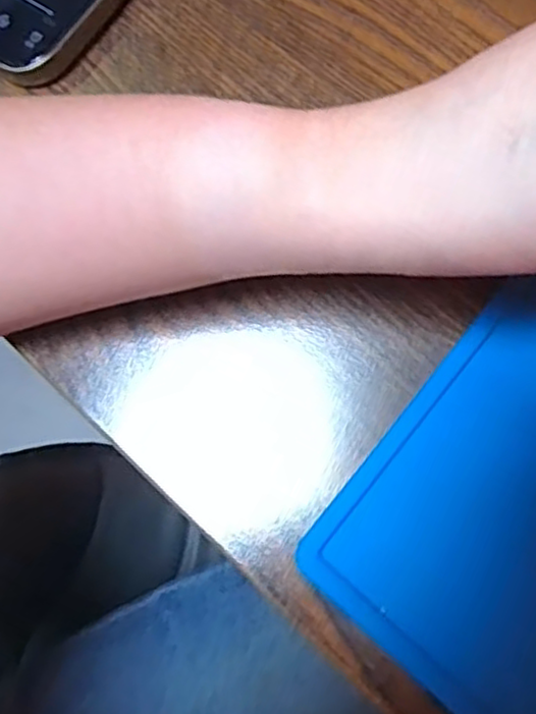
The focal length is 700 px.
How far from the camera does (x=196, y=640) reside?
38.4cm

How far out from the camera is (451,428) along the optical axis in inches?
8.00

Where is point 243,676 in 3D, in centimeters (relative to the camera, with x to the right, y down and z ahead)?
(-0.8, 14.2, 35.8)

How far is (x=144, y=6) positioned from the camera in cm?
23.4

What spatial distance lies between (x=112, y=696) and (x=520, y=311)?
0.980 feet

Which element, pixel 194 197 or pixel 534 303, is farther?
pixel 534 303

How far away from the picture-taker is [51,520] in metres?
0.525

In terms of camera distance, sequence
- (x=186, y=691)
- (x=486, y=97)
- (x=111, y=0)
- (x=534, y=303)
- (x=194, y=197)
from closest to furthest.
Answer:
(x=486, y=97) → (x=194, y=197) → (x=534, y=303) → (x=111, y=0) → (x=186, y=691)

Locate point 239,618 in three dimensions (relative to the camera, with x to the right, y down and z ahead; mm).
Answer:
(-10, 124, 378)

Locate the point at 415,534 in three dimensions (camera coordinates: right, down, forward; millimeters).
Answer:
(42, 48, 202)

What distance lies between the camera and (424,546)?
20.1 centimetres

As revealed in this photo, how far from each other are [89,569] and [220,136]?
1.461ft

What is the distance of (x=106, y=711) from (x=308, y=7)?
0.343 m

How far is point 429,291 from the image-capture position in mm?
210

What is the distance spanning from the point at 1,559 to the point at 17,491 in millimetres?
41

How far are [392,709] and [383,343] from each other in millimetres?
96

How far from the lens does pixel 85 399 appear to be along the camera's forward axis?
8.78 inches

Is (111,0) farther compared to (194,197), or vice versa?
(111,0)

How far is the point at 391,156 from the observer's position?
0.134 meters

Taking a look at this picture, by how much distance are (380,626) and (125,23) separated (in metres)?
0.205

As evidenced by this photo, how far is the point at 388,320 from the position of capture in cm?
21.2

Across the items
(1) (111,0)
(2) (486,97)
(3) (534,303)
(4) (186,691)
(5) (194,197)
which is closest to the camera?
(2) (486,97)
